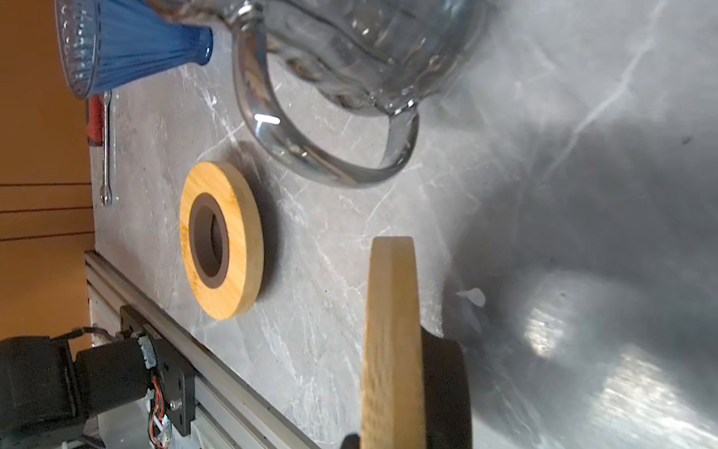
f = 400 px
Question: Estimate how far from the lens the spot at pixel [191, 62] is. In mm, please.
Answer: ~320 mm

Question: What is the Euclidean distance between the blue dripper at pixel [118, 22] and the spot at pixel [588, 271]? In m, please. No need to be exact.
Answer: ~0.28 m

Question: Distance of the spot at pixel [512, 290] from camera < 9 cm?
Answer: No

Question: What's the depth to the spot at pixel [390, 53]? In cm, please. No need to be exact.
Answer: ~13 cm

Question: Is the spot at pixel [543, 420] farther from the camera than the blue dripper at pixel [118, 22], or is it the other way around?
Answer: The blue dripper at pixel [118, 22]

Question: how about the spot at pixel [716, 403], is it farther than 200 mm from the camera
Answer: No

